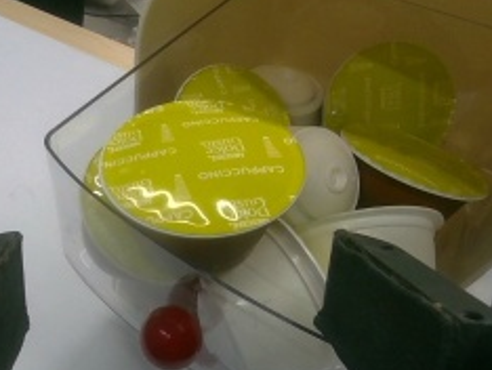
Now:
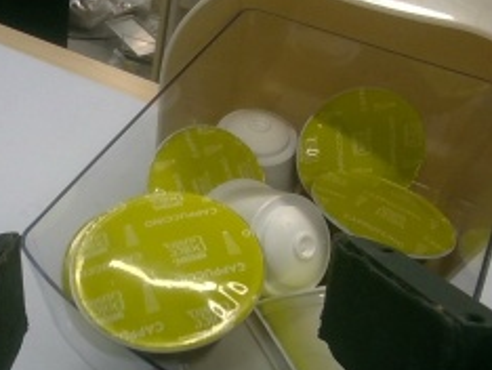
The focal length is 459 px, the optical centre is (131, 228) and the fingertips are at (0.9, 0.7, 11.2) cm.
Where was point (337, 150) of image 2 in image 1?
[365, 103]
